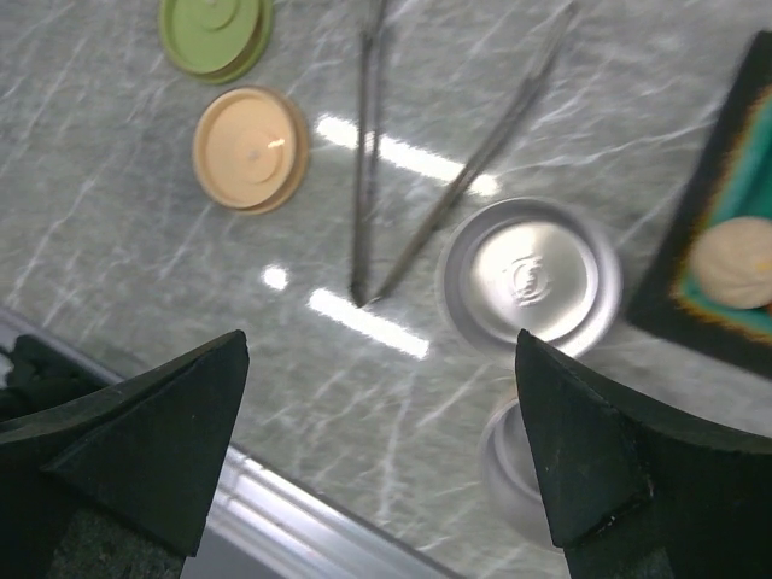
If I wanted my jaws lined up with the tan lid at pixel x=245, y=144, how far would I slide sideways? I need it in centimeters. Left: 13 centimeters
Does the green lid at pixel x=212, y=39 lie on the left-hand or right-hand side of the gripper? Left
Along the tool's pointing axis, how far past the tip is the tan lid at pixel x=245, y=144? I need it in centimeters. ~29 centimeters
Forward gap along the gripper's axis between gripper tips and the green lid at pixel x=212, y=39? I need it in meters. ~0.37 meters
